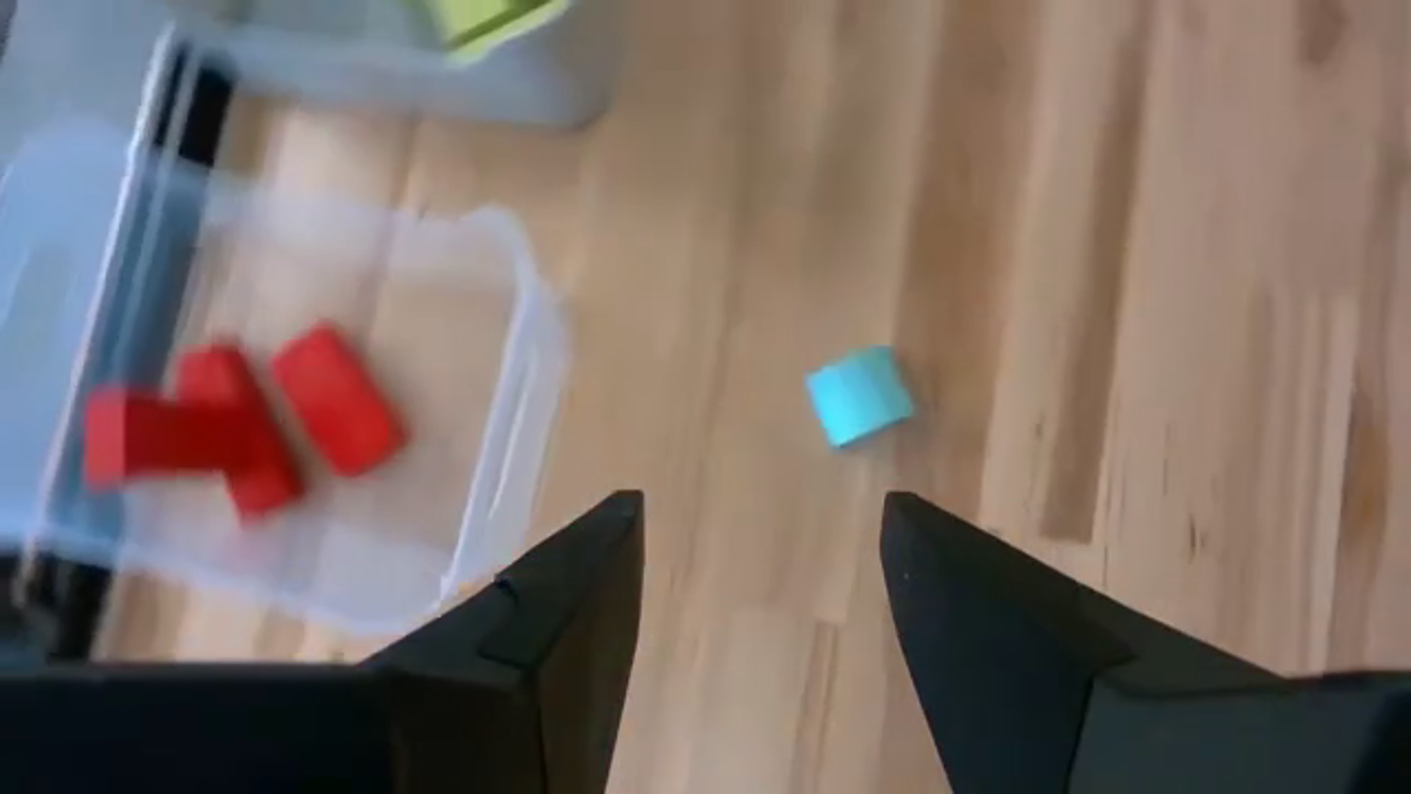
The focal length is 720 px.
> What is the longest measurement of the red block at [349, 420]?
6.3 cm.
> Would the red block at [349, 420] make it through a 2 cm-wide passage? Return a boolean.
False
> How far away from the viewer does the red block at [349, 420] sit?
29.2 cm.
> What's the range from the camera to the red bar at [148, 437]?
24.5 cm.
> Camera-to-small teal block at [860, 393] range?
27.8 cm.
> Width of the small teal block at [860, 393] please.
3.6 cm.
